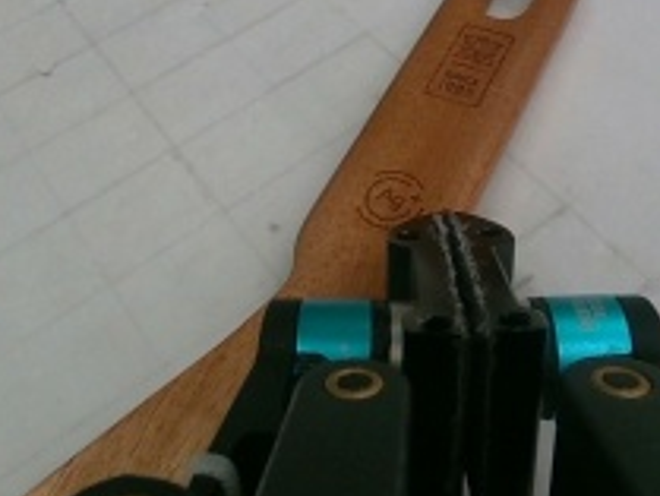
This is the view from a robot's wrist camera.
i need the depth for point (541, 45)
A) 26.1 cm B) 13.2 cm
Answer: B)
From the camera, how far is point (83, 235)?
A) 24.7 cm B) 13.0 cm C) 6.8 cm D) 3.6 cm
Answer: B)
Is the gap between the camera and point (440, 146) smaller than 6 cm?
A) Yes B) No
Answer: B)
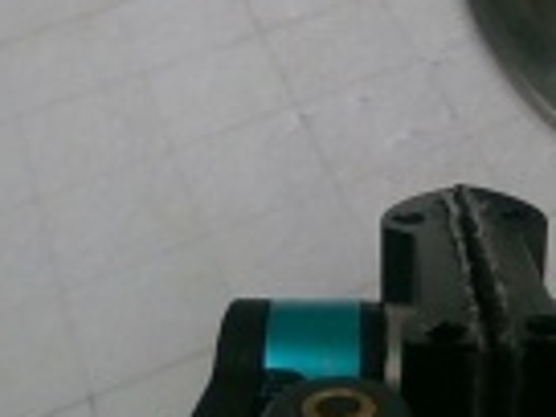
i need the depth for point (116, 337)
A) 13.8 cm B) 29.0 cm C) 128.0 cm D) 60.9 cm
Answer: A)
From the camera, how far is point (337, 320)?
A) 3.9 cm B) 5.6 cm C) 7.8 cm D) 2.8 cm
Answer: C)
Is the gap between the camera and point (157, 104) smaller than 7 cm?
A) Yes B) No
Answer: B)
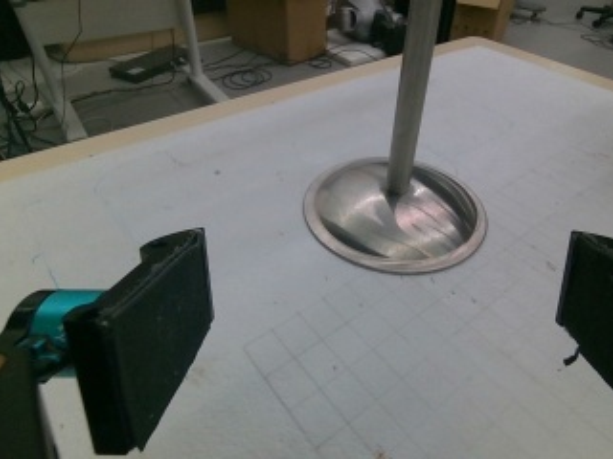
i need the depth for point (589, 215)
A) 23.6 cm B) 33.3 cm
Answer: B)
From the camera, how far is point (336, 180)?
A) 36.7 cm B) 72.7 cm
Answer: A)
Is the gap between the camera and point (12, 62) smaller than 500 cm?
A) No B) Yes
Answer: B)
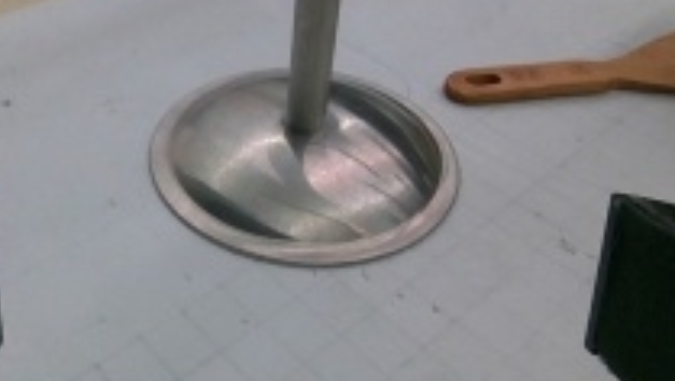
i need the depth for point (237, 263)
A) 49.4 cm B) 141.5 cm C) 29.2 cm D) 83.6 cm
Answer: C)
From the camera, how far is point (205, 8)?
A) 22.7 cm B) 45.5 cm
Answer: B)
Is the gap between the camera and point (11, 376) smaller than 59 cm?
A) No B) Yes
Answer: B)
